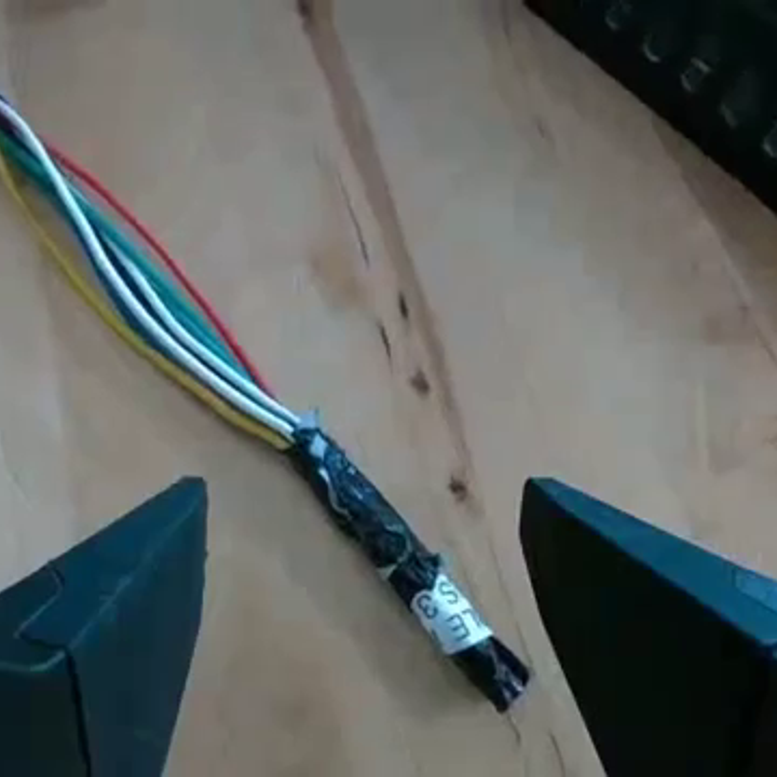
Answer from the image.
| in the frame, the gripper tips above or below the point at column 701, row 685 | above |
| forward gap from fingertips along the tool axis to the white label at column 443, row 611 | 2.3 cm |
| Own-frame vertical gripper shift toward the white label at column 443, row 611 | down |
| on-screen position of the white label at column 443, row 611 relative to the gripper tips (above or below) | below |
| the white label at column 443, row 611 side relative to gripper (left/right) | right |
